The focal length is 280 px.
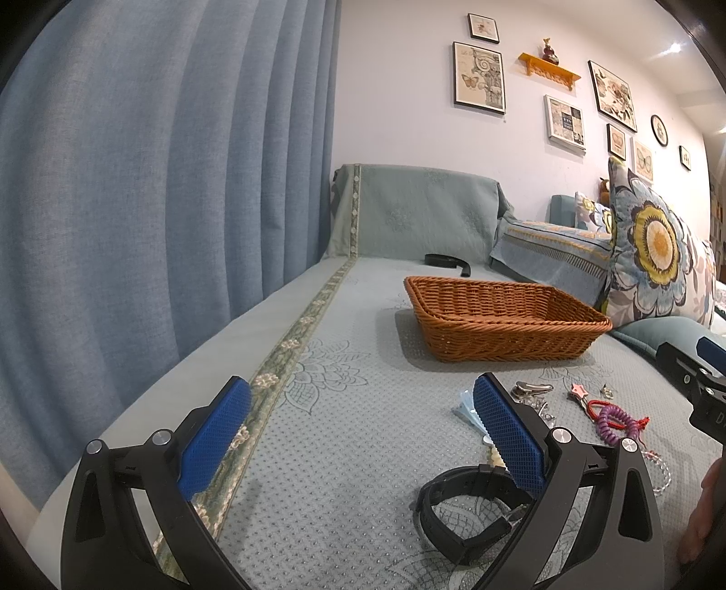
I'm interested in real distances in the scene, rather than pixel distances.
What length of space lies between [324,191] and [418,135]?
583 millimetres

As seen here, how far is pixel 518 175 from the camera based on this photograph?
1.263m

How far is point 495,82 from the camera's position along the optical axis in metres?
1.084

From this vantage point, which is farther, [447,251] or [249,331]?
[447,251]

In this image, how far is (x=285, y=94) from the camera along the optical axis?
0.628 m

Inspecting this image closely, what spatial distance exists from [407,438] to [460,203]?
1.210 meters

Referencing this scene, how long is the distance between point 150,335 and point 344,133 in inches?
53.29

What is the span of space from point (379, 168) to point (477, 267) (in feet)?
2.091

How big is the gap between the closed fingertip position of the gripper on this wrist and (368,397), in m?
0.131

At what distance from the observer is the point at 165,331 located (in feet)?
1.169

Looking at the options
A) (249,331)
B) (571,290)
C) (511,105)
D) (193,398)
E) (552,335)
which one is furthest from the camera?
(511,105)

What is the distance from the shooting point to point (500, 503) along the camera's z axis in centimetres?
13.0

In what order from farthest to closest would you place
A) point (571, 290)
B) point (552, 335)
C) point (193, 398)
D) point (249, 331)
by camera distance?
1. point (571, 290)
2. point (249, 331)
3. point (552, 335)
4. point (193, 398)

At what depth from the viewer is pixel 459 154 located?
1268 mm

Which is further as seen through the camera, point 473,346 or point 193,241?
point 193,241

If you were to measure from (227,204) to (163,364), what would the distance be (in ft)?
1.249

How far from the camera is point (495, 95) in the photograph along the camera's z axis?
3.660ft

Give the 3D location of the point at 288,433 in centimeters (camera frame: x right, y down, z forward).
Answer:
(-5.9, 10.6, 20.0)

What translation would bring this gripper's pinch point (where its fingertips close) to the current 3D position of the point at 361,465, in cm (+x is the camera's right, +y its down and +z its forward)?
(-0.1, 8.1, 4.1)

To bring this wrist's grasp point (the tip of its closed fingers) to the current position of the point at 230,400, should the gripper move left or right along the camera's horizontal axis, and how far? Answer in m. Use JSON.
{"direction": "left", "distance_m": 0.048}

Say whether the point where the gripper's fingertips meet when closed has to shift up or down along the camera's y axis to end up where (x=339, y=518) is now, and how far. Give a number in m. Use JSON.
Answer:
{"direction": "down", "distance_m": 0.096}

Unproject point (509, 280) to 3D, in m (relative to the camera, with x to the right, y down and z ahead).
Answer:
(0.551, -0.075, 0.945)

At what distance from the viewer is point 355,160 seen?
4.345 ft

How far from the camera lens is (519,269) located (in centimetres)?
92.7

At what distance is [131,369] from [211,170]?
0.361 meters

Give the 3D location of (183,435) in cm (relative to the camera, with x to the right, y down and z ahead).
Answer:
(-5.4, 4.1, 6.4)

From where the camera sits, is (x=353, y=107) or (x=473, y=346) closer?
(x=473, y=346)
